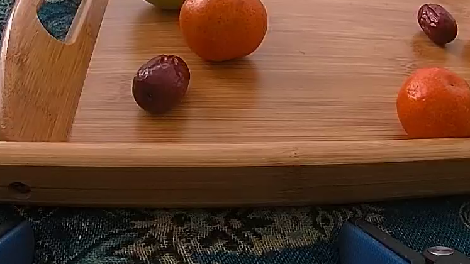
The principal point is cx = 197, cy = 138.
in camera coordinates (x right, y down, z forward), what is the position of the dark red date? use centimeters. (-1.1, -1.1, 18.6)
